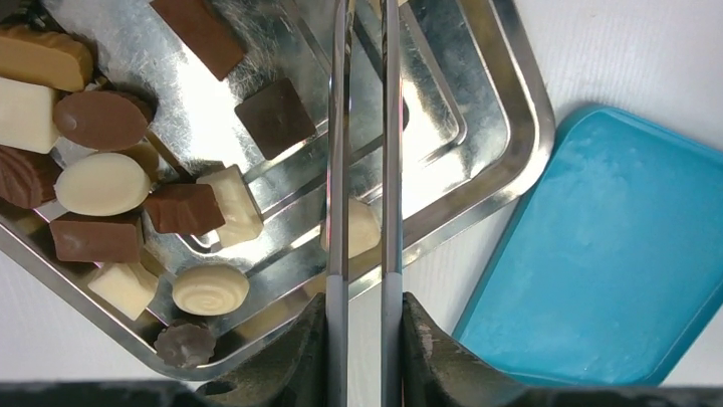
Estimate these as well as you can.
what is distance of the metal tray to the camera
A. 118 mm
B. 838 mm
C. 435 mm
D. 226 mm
D
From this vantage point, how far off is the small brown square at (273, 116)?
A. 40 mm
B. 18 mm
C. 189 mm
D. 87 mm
C
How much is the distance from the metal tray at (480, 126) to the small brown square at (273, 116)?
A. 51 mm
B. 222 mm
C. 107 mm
C
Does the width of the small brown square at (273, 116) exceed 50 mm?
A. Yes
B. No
B
